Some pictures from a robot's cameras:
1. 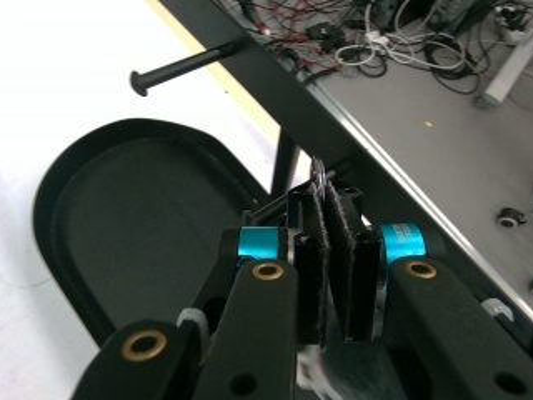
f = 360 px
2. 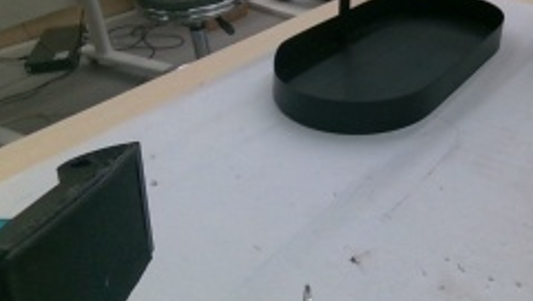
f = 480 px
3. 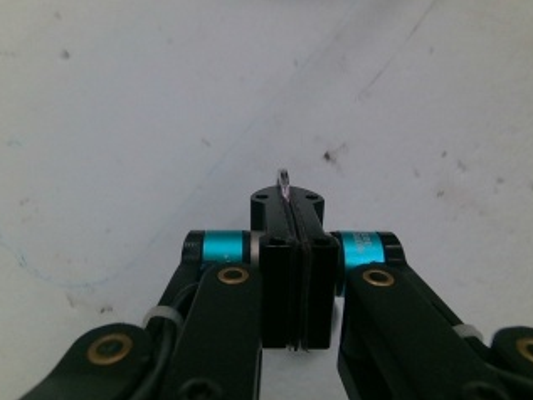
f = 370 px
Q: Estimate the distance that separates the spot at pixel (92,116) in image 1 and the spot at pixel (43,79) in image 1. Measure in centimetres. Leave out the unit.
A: 6.4
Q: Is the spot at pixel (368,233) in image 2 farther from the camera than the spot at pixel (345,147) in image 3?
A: yes
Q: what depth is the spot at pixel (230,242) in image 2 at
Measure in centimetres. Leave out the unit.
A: 29.3
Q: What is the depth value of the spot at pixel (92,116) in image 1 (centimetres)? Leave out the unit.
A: 33.8
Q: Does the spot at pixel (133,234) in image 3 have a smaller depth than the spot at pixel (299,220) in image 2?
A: yes
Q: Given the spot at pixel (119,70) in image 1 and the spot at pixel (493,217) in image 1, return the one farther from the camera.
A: spot at pixel (493,217) in image 1
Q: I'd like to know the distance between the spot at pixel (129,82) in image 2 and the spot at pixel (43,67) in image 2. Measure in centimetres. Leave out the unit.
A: 42.7
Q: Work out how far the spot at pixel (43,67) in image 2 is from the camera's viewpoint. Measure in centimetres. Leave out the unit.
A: 215.6
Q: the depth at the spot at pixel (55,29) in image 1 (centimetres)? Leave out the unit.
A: 37.8
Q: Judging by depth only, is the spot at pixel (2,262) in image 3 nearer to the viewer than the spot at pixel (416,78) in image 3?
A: yes
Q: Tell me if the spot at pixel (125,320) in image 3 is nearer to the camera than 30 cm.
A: yes
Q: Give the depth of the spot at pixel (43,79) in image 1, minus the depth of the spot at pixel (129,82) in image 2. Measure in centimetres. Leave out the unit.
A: -165.8
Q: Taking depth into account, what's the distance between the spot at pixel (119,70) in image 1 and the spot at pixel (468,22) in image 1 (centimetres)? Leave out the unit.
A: 152.3
